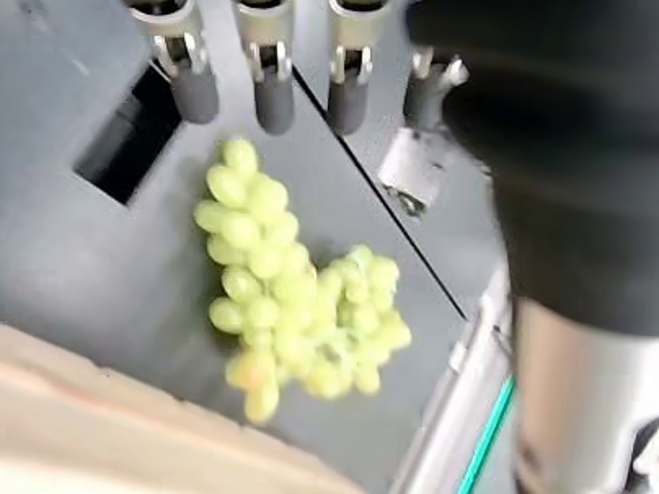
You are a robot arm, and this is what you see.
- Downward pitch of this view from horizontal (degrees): 38 degrees
